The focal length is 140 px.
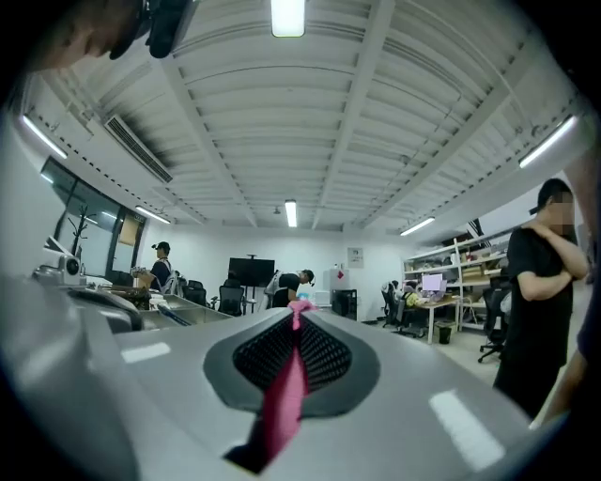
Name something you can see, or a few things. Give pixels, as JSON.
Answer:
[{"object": "cloth", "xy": [287, 395]}]

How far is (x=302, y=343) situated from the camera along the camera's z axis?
0.311ft

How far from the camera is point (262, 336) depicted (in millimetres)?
68

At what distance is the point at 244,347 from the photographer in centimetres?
5.6

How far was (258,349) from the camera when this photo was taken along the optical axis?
0.213 ft

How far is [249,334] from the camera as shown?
0.064 m

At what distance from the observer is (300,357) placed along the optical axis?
0.096m
